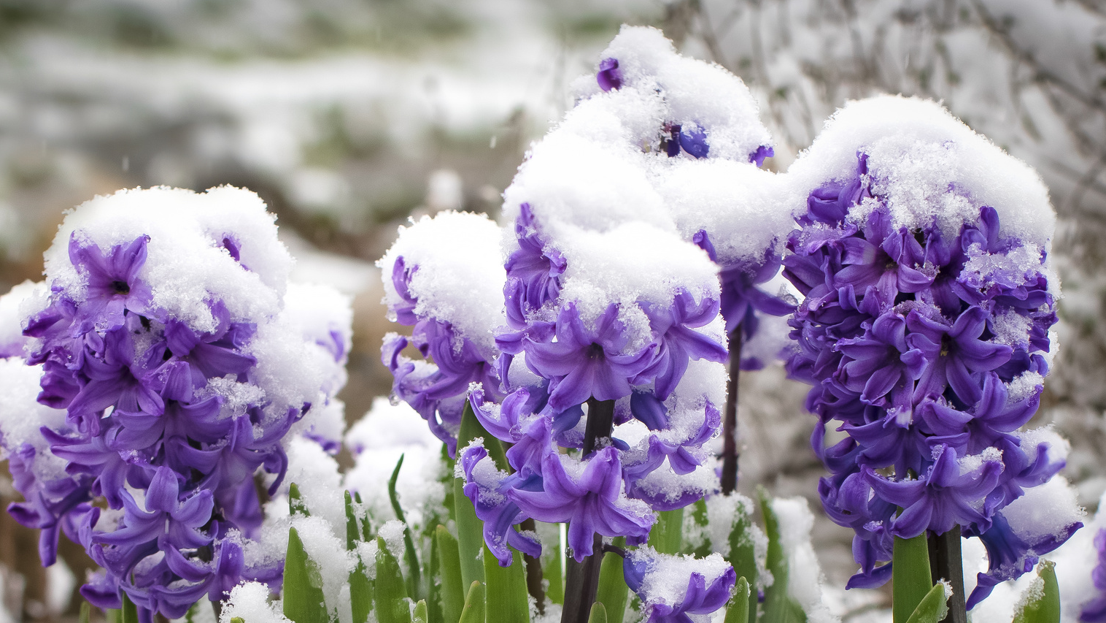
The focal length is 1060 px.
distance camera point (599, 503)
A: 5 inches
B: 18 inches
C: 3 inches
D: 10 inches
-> D
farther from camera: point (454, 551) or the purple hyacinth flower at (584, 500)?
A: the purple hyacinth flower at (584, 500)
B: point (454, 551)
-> B
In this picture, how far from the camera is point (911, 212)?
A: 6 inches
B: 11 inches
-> B
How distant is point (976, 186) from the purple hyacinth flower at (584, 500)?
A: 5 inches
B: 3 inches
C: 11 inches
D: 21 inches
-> A
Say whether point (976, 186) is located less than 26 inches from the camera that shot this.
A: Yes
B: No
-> A
